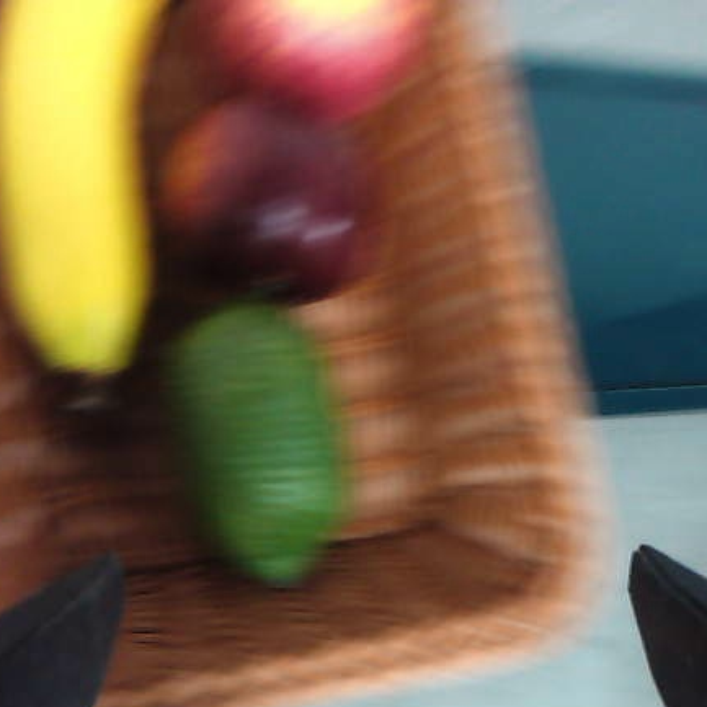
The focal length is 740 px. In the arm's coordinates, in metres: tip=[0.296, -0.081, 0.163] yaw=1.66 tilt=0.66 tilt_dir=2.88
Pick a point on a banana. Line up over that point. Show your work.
Banana: at (67, 57)
Spot straight below the gripper: (295, 578)
Offset right in the picture ≈ -0.074 m
Offset up in the picture ≈ 0.150 m
Picture right, in the arm's axes = (cos(yaw), sin(yaw)) = (cos(1.66), sin(1.66)) = (-0.089, 0.996)
Picture up, in the arm's axes = (-sin(yaw), cos(yaw)) = (-0.996, -0.089)
Move = offset right × picture right + offset up × picture up = -0.074 × (-0.089, 0.996) + 0.150 × (-0.996, -0.089) = (-0.143, -0.087) m
Target = tip + move = (0.296, -0.081) + (-0.143, -0.087) = (0.153, -0.168) m
Distance to move = √((-0.143)² + (-0.087)²) = 0.167 m
Already lined up (within 0.02 m)? 0.167 ≥ 0.02, so no
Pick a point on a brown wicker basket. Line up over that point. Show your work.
Brown wicker basket: at (462, 564)
Spot straight below the gripper: (295, 578)
Offset right in the picture ≈ 0.056 m
Offset up in the picture ≈ 0.004 m
Picture right, in the arm's axes = (cos(yaw), sin(yaw)) = (cos(1.66), sin(1.66)) = (-0.089, 0.996)
Picture up, in the arm's axes = (-sin(yaw), cos(yaw)) = (-0.996, -0.089)
Move = offset right × picture right + offset up × picture up = 0.056 × (-0.089, 0.996) + 0.004 × (-0.996, -0.089) = (-0.009, 0.055) m
Target = tip + move = (0.296, -0.081) + (-0.009, 0.055) = (0.287, -0.026) m
Distance to move = √((-0.009)² + 0.055²) = 0.056 m
Already lined up (within 0.02 m)? 0.056 ≥ 0.02, so no
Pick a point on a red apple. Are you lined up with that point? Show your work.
Red apple: at (329, 57)
Spot straight below the gripper: (295, 578)
Offset right in the picture ≈ 0.002 m
Offset up in the picture ≈ 0.157 m
Picture right, in the arm's axes = (cos(yaw), sin(yaw)) = (cos(1.66), sin(1.66)) = (-0.089, 0.996)
Picture up, in the arm's axes = (-sin(yaw), cos(yaw)) = (-0.996, -0.089)
Move = offset right × picture right + offset up × picture up = 0.002 × (-0.089, 0.996) + 0.157 × (-0.996, -0.089) = (-0.157, -0.012) m
Target = tip + move = (0.296, -0.081) + (-0.157, -0.012) = (0.139, -0.093) m
Distance to move = √((-0.157)² + (-0.012)²) = 0.157 m
Lined up (within 0.02 m)? 0.157 ≥ 0.02, so no
